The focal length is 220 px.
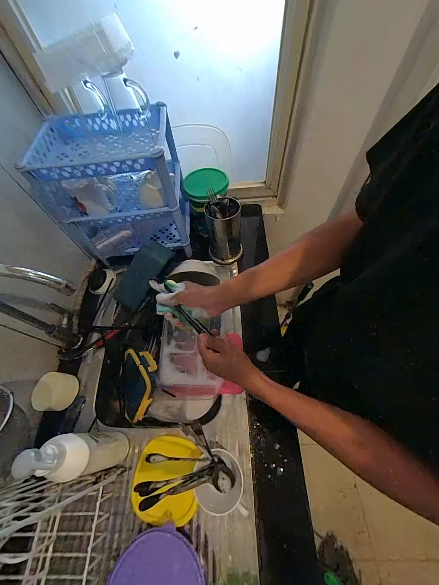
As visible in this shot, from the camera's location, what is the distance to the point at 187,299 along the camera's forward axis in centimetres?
41.5

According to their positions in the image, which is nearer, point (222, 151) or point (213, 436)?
point (213, 436)

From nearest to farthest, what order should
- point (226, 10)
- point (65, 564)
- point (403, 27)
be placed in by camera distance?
1. point (65, 564)
2. point (226, 10)
3. point (403, 27)

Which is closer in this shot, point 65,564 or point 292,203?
point 65,564

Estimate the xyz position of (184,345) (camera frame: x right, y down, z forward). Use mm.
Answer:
(-89, 136, 562)

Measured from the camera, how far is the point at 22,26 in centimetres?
46.6

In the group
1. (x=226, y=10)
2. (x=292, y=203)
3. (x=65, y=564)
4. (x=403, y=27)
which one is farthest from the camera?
(x=292, y=203)

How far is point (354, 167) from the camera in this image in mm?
650

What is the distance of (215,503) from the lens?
0.398 m

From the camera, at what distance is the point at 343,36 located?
1.554 feet

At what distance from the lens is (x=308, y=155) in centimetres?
69.5

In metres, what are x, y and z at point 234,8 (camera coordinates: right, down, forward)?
(0.029, -0.568, 0.436)

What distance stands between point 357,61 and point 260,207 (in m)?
0.413

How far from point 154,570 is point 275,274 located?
1.707 feet

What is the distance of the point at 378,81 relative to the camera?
56.7 centimetres

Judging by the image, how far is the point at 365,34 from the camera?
48.3 cm

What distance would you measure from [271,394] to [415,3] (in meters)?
0.835

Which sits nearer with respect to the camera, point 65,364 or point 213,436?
point 213,436

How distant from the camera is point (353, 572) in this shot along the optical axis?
0.874m

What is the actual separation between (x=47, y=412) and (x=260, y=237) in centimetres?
79.0

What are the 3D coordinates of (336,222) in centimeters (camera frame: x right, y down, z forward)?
(18.8, -11.3, 35.2)

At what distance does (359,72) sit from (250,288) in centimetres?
63.5

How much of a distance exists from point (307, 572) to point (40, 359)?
69.0 centimetres
